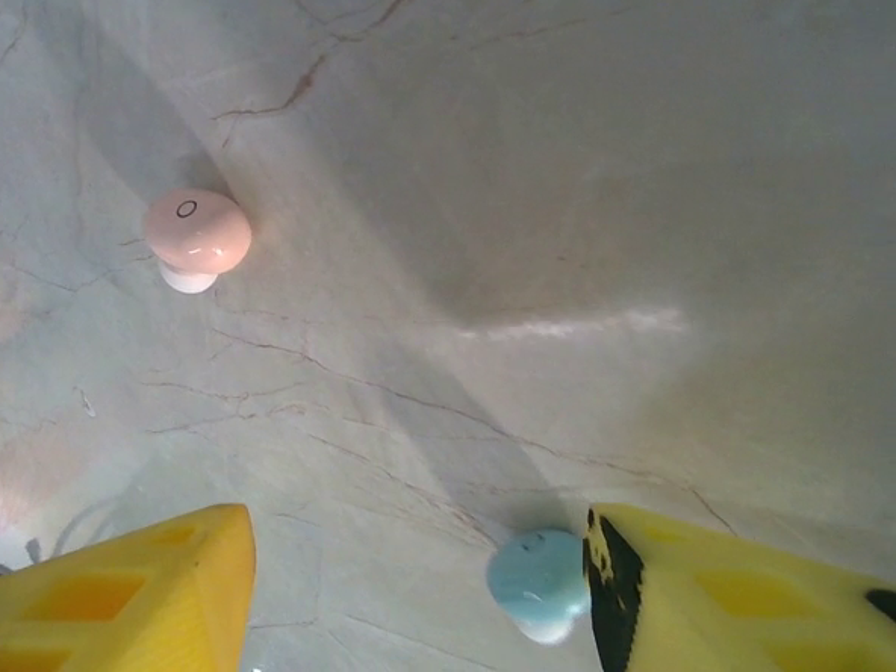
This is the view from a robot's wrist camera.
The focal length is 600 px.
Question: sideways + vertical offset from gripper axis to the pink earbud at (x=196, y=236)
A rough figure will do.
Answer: You'd move 4 cm left and 4 cm up.

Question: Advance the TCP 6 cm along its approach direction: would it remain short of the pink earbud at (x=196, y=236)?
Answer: no

